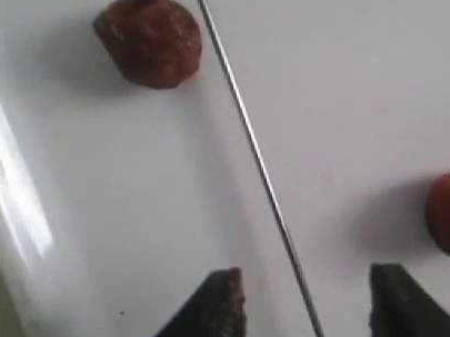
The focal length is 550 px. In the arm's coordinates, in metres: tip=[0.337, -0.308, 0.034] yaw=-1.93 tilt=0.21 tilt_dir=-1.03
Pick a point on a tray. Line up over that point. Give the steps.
Tray: pixel (411, 53)
Spot straight below the gripper: (283, 238)
Offset right in the image ≈ 0.038 m
Offset up in the image ≈ 0.055 m
Image right, in the arm's axes = (cos(yaw), sin(yaw)) = (cos(-1.93), sin(-1.93)) = (-0.352, -0.936)
Image up, in the arm's axes = (-sin(yaw), cos(yaw)) = (0.936, -0.352)
Move = offset right × image right + offset up × image up = 0.038 × (-0.352, -0.936) + 0.055 × (0.936, -0.352) = (0.038, -0.055) m
Target = tip + move = (0.337, -0.308) + (0.038, -0.055) = (0.375, -0.363) m
Distance to move = √(0.038² + (-0.055)²) = 0.067 m
Lined up before the move (within 0.02 m)? 0.067 ≥ 0.02, so no
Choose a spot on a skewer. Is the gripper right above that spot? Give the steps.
Skewer: pixel (259, 158)
Spot straight below the gripper: (283, 238)
Offset right in the image ≈ -0.007 m
Offset up in the image ≈ 0.024 m
Image right, in the arm's axes = (cos(yaw), sin(yaw)) = (cos(-1.93), sin(-1.93)) = (-0.352, -0.936)
Image up, in the arm's axes = (-sin(yaw), cos(yaw)) = (0.936, -0.352)
Move = offset right × image right + offset up × image up = -0.007 × (-0.352, -0.936) + 0.024 × (0.936, -0.352) = (0.025, -0.002) m
Target = tip + move = (0.337, -0.308) + (0.025, -0.002) = (0.362, -0.310) m
Distance to move = √(0.025² + (-0.002)²) = 0.025 m
Lined up (within 0.02 m)? 0.025 ≥ 0.02, so no
